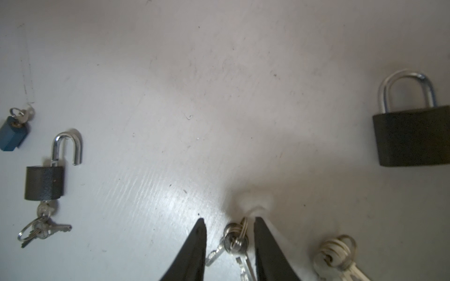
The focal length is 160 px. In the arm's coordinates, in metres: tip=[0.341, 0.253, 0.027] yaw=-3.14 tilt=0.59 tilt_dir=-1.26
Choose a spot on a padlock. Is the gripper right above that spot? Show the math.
Padlock: at (413, 132)
Spot straight below the gripper: (234, 214)
Error right in the picture ≈ 0.101 m
Error up in the picture ≈ 0.052 m
Picture right, in the arm's axes = (cos(yaw), sin(yaw)) = (cos(-3.14), sin(-3.14)) = (-1.000, -0.002)
Picture up, in the arm's axes = (-sin(yaw), cos(yaw)) = (0.002, -1.000)
Move = error right · picture right + error up · picture up = 0.101 · (-1.000, -0.002) + 0.052 · (0.002, -1.000) = (-0.101, -0.052) m
New position = tip + move = (0.341, 0.253) + (-0.101, -0.052) = (0.240, 0.201) m
Length of the move = √((-0.101)² + (-0.052)²) = 0.114 m
Lined up (within 0.02 m)? 0.114 ≥ 0.02, so no
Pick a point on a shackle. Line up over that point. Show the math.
Shackle: at (403, 73)
Spot straight below the gripper: (234, 214)
Error right in the picture ≈ 0.105 m
Error up in the picture ≈ 0.086 m
Picture right, in the arm's axes = (cos(yaw), sin(yaw)) = (cos(-3.14), sin(-3.14)) = (-1.000, -0.002)
Picture up, in the arm's axes = (-sin(yaw), cos(yaw)) = (0.002, -1.000)
Move = error right · picture right + error up · picture up = 0.105 · (-1.000, -0.002) + 0.086 · (0.002, -1.000) = (-0.105, -0.086) m
New position = tip + move = (0.341, 0.253) + (-0.105, -0.086) = (0.236, 0.167) m
Length of the move = √((-0.105)² + (-0.086)²) = 0.136 m
Lined up before moving (within 0.02 m)? 0.136 ≥ 0.02, so no
